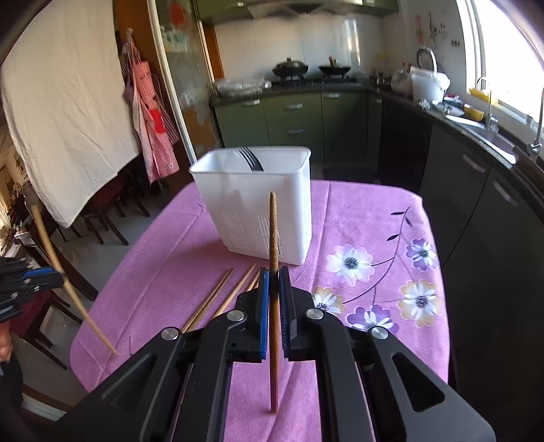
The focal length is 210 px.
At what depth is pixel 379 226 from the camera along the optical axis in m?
0.335

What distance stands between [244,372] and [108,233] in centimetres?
229.3

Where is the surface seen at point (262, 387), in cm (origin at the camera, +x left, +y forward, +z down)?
(0.8, 18.6, 18.6)

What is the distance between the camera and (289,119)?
1.582 metres

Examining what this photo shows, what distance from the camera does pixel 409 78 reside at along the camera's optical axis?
85.0cm

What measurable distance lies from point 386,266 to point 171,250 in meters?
0.381

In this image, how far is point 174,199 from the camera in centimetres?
52.0

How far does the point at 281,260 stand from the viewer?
31.1 cm

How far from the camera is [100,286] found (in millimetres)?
1252

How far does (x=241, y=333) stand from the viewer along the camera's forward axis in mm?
74

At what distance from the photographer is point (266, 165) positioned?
0.260 meters

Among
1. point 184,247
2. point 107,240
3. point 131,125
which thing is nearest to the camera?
point 184,247

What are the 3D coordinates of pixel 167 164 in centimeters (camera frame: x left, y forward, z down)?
(64.4, 116.0, -37.5)

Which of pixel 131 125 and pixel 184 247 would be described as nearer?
pixel 184 247

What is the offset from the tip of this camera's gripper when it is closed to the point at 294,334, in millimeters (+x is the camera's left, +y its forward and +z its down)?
(-8, -57, 6)

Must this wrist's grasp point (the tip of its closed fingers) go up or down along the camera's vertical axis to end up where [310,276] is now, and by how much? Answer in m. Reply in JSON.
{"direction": "down", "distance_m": 0.038}

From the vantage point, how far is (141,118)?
37.91 inches

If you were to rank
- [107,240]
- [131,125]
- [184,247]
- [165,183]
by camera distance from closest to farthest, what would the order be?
[184,247] < [131,125] < [107,240] < [165,183]

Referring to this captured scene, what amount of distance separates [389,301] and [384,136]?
1.418 meters

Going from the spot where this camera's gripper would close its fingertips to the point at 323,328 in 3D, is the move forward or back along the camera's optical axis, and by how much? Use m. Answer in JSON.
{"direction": "back", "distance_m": 0.059}

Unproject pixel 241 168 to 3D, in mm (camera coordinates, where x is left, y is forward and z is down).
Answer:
(39, 275, -76)

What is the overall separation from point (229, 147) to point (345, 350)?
196.0 cm

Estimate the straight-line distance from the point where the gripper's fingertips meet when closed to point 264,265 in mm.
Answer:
190

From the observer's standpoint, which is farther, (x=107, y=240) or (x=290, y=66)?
(x=107, y=240)

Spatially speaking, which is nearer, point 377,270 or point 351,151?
point 377,270

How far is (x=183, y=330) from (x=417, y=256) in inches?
14.58

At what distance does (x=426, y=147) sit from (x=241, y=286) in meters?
1.046
